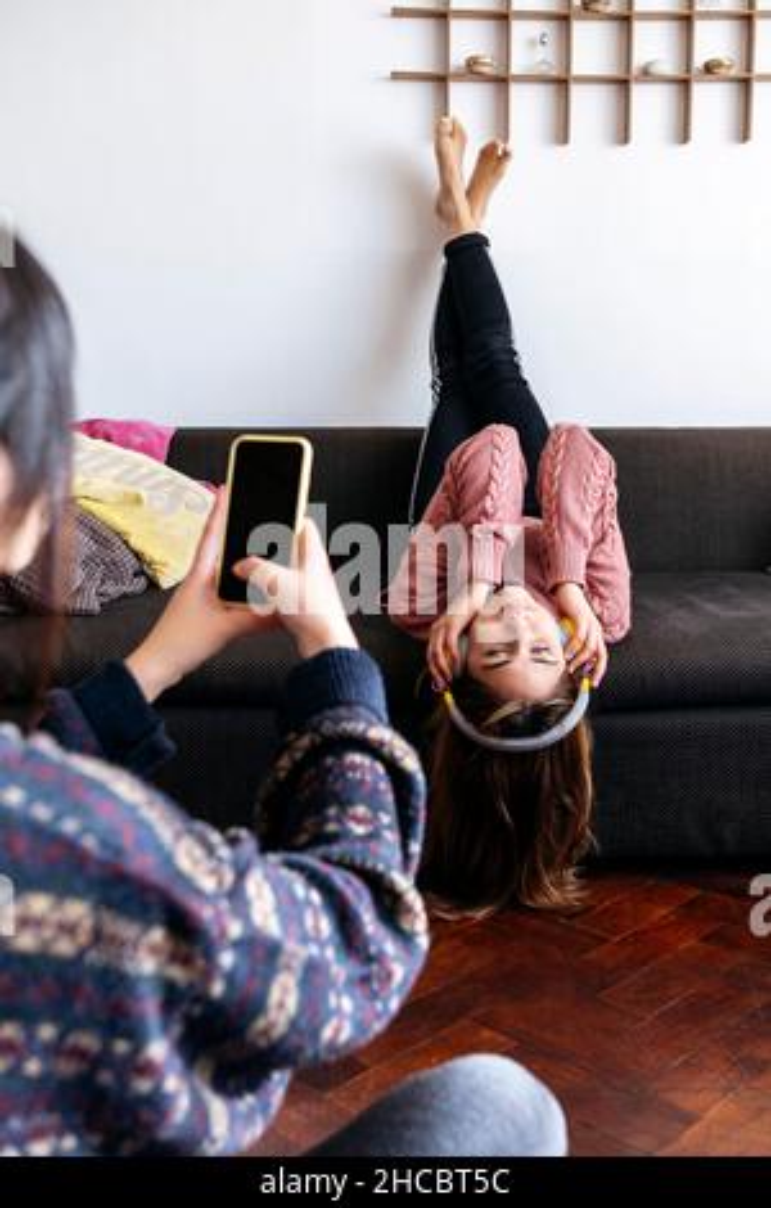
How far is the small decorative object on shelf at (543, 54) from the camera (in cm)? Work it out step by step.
Edges: (543, 29), (543, 74)
Actual size ~ 10.4 cm
Size in the image = 74 - 29 = 45 px
Focal length ~ 1160 px
Depth = focal length * actual size / size in the image = 1160 * 10.4 / 45 = 268.1 cm
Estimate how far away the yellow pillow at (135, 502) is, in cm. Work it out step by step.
Edges: (73, 457), (206, 522)
Actual size ~ 29.3 cm
Size in the image = sqrt((206 - 73)**2 + (522 - 457)**2) = 148 px
Depth = focal length * actual size / size in the image = 1160 * 29.3 / 148 = 229.6 cm
